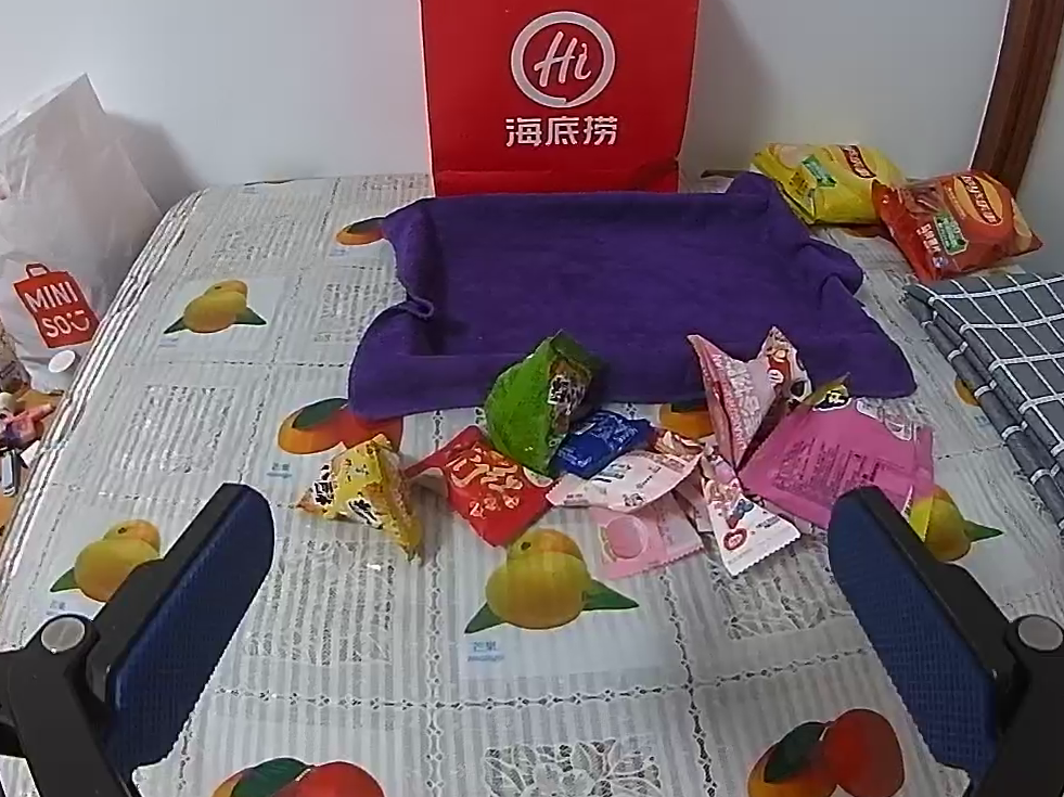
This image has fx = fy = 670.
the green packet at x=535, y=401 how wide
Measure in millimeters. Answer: around 48 millimeters
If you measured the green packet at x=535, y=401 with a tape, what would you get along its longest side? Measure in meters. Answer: around 0.079 meters
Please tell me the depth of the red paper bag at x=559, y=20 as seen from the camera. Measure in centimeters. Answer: around 49.2 centimeters
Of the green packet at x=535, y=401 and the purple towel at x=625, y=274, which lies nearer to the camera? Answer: the green packet
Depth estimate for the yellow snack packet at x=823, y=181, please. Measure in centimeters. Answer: around 60.0 centimeters
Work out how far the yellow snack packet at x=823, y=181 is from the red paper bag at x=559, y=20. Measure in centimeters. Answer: around 29.9 centimeters
